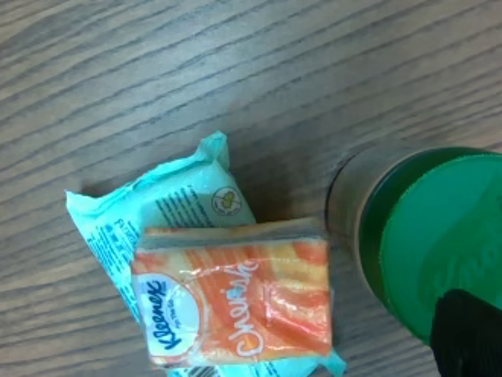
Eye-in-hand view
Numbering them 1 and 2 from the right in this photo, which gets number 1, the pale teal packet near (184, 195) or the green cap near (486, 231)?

The green cap

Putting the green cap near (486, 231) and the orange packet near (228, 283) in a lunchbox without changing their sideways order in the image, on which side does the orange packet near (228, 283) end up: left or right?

Left

